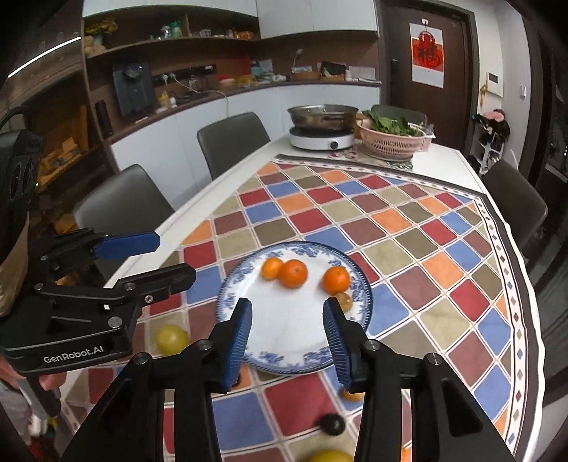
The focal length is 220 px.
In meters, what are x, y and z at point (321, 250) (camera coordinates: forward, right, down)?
(0.356, 0.056, 0.008)

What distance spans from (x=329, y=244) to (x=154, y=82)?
154.2 centimetres

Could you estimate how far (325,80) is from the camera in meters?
1.462

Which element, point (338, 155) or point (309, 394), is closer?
point (309, 394)

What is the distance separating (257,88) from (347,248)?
5.250ft

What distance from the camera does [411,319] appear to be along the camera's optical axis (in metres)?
0.257

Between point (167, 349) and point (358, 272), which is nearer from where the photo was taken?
point (167, 349)

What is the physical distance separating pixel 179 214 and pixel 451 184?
2.590 ft

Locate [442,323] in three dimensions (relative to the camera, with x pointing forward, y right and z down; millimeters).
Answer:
(241, 221, 113)

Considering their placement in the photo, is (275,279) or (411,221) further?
(411,221)

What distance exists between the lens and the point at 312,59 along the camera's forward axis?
149.9 cm

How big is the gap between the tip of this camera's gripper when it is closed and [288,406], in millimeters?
161

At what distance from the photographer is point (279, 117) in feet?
5.643

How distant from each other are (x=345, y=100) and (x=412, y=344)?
1.857 metres

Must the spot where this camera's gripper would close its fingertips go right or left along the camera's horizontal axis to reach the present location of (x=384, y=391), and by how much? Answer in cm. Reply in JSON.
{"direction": "right", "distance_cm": 2.9}

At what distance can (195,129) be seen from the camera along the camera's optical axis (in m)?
1.013

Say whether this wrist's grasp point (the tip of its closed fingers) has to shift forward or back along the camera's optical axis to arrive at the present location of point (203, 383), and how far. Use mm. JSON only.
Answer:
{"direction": "back", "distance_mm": 77}

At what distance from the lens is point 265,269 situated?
32.3 cm

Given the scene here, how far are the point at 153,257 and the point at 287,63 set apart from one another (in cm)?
218.1

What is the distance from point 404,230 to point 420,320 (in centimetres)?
19.6

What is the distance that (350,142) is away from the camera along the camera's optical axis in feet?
2.295

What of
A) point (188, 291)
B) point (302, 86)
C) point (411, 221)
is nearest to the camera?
point (188, 291)

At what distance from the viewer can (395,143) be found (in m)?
0.555

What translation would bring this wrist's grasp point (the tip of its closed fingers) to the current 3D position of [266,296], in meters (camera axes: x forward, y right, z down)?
(0.183, -0.031, 0.039)

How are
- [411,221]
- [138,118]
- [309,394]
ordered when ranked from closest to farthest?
[309,394] → [411,221] → [138,118]

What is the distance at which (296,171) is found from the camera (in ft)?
2.011

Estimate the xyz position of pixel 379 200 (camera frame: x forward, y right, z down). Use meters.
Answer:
(0.469, 0.214, -0.103)
